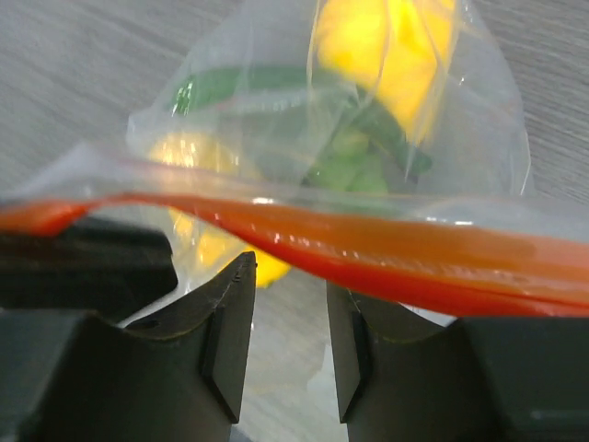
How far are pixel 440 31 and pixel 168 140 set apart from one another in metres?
0.190

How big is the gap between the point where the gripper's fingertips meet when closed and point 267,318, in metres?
0.123

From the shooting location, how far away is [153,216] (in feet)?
0.914

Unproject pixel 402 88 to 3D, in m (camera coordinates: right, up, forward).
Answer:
(0.059, 0.073, 0.199)

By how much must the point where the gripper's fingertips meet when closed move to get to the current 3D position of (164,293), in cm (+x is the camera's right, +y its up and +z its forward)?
(-3.2, -0.1, -5.4)

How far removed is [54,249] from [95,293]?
13 mm

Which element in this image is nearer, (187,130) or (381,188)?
(381,188)

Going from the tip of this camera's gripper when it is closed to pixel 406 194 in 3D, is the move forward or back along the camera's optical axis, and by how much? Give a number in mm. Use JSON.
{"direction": "forward", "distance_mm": 58}

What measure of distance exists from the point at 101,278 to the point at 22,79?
0.349 m

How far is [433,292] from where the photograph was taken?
0.238ft

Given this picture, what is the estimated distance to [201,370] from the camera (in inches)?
2.73

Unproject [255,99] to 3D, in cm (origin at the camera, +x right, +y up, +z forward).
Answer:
(-2.6, 7.8, 23.3)

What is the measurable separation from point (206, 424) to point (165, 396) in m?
0.028

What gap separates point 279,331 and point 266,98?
0.159 metres

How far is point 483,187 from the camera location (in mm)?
208

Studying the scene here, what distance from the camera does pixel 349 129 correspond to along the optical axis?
20.8cm

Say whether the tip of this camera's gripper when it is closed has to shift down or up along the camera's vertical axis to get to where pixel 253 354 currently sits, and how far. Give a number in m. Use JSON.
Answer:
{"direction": "down", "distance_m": 0.079}

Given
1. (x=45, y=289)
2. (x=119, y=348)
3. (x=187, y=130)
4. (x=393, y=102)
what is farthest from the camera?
(x=187, y=130)

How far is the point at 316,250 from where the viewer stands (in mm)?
79

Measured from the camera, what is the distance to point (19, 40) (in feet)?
1.058

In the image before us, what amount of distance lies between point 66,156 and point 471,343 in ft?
1.157

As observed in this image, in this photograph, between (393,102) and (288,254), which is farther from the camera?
(393,102)

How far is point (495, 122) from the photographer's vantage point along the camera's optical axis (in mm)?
210

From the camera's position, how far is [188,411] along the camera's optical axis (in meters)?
0.068

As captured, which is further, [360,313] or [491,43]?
[491,43]

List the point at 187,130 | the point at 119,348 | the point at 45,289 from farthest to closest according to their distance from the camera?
the point at 187,130, the point at 45,289, the point at 119,348

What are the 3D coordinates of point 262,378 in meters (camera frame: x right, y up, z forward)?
(-0.024, -0.114, 0.261)
